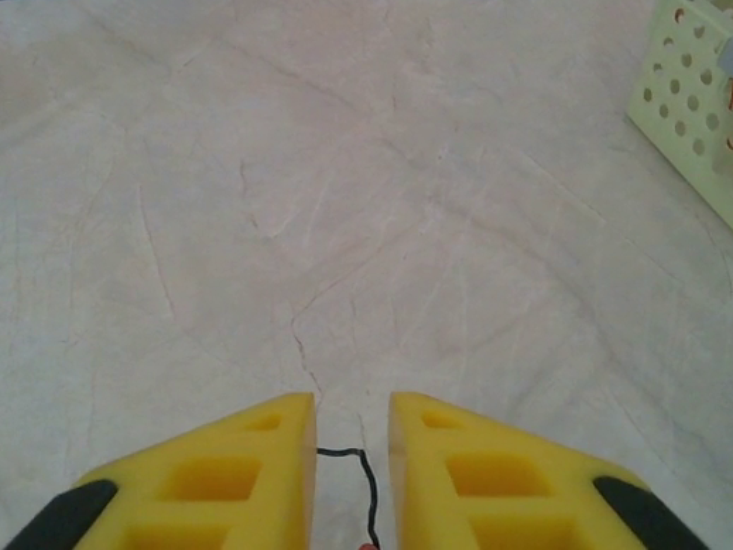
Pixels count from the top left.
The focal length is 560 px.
Query: How far sideways must you move the gripper to be aligned with the basket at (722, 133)? Report lengths in centimeters. Number only. Count left as positive.
Result: -17.2
Query: What depth would a depth sensor at the camera report for the basket? Report lengths in centimeters. Number only.
Result: 25.2
